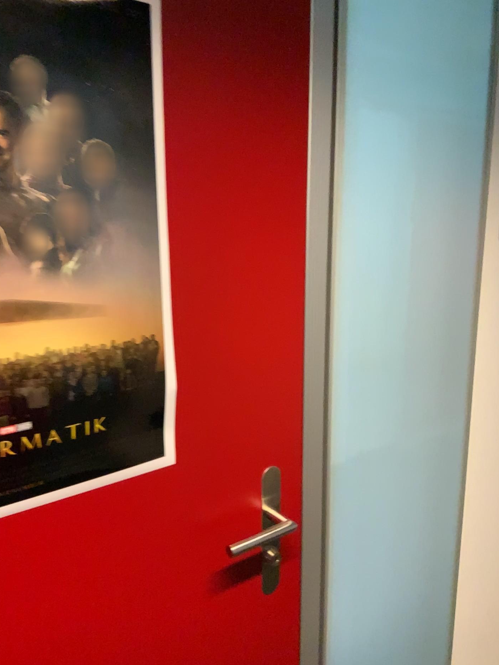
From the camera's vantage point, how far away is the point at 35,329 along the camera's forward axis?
0.66 meters

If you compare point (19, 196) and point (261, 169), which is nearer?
point (19, 196)

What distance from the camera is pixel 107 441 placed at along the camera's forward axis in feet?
2.47

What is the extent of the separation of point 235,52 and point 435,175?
0.52 metres

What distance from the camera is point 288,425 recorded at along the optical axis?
3.18ft

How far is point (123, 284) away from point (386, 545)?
33.6 inches

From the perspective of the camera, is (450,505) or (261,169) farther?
(450,505)

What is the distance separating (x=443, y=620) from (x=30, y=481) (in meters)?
1.18

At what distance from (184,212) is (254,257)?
14cm

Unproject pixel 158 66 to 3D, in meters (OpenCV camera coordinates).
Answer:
(-0.12, -0.34, 0.71)

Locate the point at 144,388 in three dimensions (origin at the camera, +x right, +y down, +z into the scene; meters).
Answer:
(-0.14, 0.08, 0.77)

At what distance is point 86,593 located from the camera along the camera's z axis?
781 millimetres

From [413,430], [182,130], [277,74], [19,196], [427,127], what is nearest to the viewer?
[19,196]

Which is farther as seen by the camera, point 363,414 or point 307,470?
point 363,414

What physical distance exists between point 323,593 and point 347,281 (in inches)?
23.8

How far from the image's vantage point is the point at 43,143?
0.63 meters

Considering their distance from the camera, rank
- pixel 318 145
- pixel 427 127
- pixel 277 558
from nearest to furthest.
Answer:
1. pixel 318 145
2. pixel 277 558
3. pixel 427 127

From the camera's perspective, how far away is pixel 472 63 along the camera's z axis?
116cm

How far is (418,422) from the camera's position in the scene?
123cm

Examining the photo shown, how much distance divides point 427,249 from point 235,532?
2.17ft

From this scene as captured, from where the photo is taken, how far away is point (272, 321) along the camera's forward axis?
2.98ft

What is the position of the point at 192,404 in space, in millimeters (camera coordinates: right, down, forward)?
(-84, 106, 839)

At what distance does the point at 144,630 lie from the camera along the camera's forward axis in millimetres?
855
